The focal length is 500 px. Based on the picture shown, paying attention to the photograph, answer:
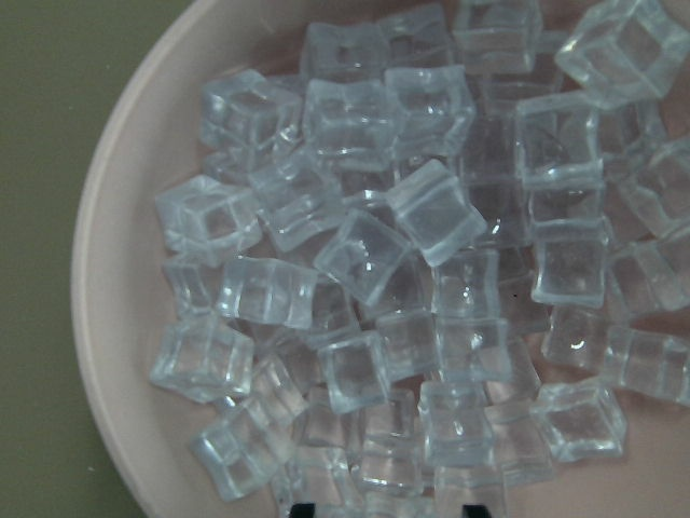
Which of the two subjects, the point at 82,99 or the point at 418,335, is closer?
the point at 418,335

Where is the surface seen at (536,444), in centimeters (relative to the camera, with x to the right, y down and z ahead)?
(6.8, 6.7, 17.9)

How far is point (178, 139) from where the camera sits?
15.0 centimetres

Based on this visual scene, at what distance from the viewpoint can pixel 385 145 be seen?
15.7cm

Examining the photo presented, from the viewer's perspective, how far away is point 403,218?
163 mm

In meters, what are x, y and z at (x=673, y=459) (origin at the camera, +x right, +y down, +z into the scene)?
(0.106, 0.065, 0.161)

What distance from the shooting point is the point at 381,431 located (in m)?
0.179

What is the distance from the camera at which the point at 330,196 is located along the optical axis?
0.529 feet

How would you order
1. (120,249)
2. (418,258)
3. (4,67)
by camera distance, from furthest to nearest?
(4,67), (418,258), (120,249)

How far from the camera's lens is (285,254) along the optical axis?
0.165 meters

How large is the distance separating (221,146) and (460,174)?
7.8cm

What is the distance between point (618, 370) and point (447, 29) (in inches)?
5.06

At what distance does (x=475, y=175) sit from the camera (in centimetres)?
16.7

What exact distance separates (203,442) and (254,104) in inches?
4.23

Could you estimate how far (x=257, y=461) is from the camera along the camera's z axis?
0.163 metres

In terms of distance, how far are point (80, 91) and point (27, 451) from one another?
0.558 ft

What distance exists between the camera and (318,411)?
0.181 meters

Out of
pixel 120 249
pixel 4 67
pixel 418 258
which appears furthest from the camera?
pixel 4 67

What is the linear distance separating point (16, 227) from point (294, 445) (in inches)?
6.46

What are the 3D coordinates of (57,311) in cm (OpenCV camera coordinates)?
(-13.4, 2.5, 23.1)

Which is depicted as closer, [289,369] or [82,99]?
[289,369]

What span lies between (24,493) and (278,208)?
7.84 inches

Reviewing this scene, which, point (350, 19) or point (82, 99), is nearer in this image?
point (350, 19)
